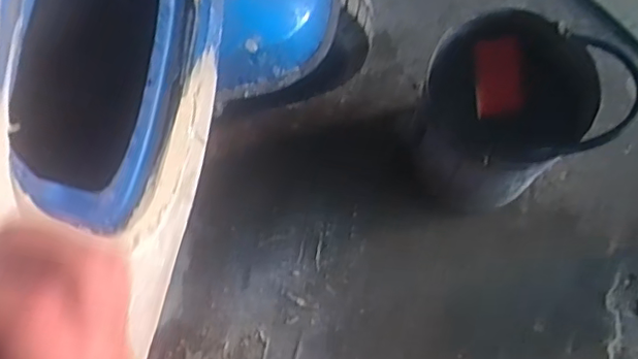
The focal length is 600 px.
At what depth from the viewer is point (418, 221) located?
1230 millimetres

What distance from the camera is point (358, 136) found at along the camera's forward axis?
1293 mm

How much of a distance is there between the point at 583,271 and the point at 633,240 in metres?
0.11

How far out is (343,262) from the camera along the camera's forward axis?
1226 millimetres

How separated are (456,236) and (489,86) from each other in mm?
356

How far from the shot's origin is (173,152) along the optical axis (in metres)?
0.48

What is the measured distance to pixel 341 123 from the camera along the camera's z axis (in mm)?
1304

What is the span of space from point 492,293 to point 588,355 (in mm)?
211

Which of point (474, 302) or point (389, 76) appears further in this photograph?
point (389, 76)

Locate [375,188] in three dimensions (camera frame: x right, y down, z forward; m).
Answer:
(0.117, 0.018, 1.255)

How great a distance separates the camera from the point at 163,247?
1.528 ft

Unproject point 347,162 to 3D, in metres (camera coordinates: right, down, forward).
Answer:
(0.060, -0.036, 1.278)

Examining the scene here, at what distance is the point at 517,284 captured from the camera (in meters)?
1.20

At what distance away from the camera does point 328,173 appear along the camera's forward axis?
127.4 cm

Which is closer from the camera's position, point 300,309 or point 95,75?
point 95,75

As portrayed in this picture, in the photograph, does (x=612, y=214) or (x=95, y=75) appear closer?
(x=95, y=75)

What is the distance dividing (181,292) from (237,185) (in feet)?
0.82

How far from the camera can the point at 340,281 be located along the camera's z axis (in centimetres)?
121.4

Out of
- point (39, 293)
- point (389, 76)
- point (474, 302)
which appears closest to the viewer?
point (39, 293)

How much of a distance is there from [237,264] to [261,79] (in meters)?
0.59

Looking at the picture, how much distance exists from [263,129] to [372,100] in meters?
0.24

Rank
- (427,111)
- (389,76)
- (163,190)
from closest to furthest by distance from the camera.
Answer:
(163,190), (427,111), (389,76)

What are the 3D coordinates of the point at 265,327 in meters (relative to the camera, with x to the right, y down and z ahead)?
(-0.106, 0.295, 1.201)
